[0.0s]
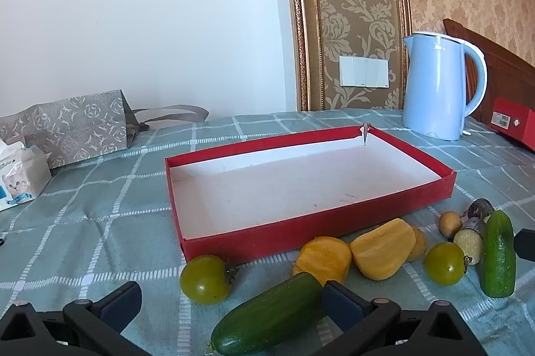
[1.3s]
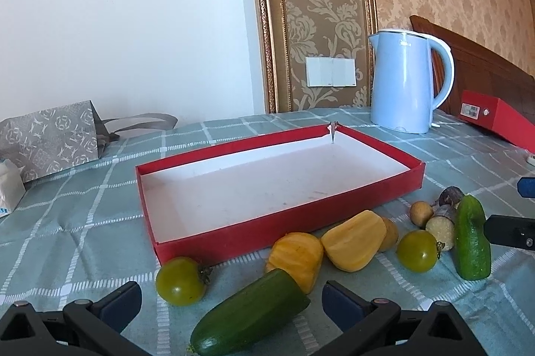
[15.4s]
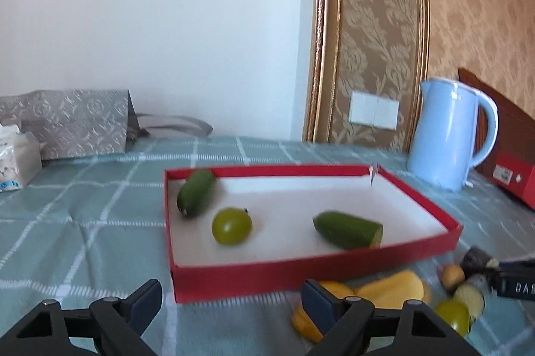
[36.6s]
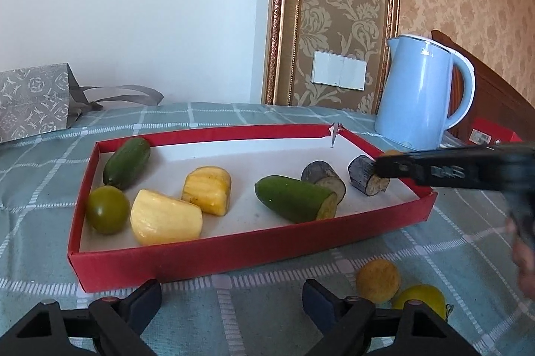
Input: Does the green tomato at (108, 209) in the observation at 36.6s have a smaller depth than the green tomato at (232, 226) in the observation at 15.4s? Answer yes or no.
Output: Yes
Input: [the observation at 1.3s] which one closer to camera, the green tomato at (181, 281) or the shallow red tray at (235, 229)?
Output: The green tomato
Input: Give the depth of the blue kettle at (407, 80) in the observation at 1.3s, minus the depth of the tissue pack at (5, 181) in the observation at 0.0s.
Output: 12.2 cm
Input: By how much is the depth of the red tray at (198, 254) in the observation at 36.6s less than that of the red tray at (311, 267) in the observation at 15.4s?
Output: 3.6 cm
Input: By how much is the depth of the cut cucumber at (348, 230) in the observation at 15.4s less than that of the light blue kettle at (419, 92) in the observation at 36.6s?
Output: 17.3 cm
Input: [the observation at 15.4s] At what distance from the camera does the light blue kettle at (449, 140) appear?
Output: 43.9 cm
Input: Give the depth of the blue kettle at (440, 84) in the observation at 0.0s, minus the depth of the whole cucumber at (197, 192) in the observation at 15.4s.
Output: 12.4 cm
